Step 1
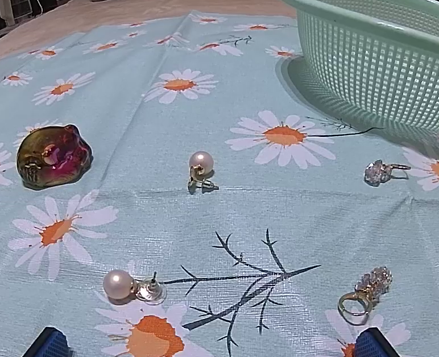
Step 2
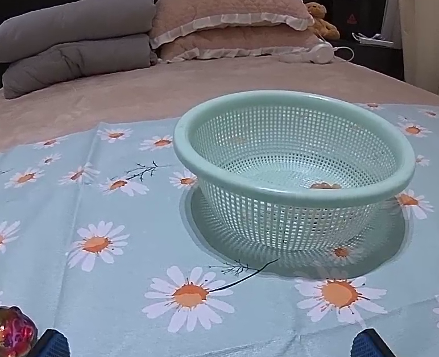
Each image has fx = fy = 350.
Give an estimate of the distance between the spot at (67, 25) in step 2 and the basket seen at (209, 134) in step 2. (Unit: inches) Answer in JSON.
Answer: {"result_in": 42.5}
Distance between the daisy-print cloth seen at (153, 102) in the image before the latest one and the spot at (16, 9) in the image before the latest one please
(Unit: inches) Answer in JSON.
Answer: {"result_in": 63.1}
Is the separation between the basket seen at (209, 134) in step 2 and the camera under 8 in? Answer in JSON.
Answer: {"result": false}
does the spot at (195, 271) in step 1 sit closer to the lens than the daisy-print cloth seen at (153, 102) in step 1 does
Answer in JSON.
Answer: {"result": true}
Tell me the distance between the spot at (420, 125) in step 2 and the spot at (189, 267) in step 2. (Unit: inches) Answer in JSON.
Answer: {"result_in": 19.8}
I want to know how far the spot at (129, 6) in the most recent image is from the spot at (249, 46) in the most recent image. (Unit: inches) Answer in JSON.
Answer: {"result_in": 19.5}
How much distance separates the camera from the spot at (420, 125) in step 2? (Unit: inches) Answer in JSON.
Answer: {"result_in": 21.3}
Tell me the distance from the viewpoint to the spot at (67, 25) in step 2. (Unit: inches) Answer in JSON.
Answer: {"result_in": 44.1}
